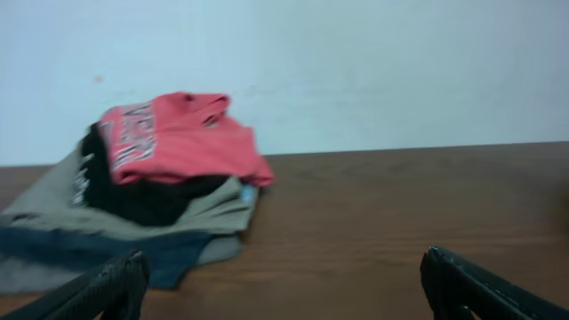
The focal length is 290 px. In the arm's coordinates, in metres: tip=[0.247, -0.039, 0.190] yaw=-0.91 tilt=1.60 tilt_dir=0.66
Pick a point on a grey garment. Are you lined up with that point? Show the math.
Grey garment: at (28, 276)
Going straight down, the gripper lands: below the image
Gap right in the image ≈ -0.256 m
Gap up in the image ≈ 0.147 m
Image right, in the arm's axes = (cos(yaw), sin(yaw)) = (cos(-0.91), sin(-0.91)) = (0.614, -0.790)
Image up, in the arm's axes = (-sin(yaw), cos(yaw)) = (0.790, 0.614)
Move = gap right · image right + gap up · image up = -0.256 · (0.614, -0.790) + 0.147 · (0.790, 0.614) = (-0.041, 0.292) m
Target = tip + move = (0.247, -0.039) + (-0.041, 0.292) = (0.206, 0.253) m
Distance to move = √((-0.041)² + 0.292²) = 0.295 m
Lined up (within 0.02 m)? 0.295 ≥ 0.02, so no
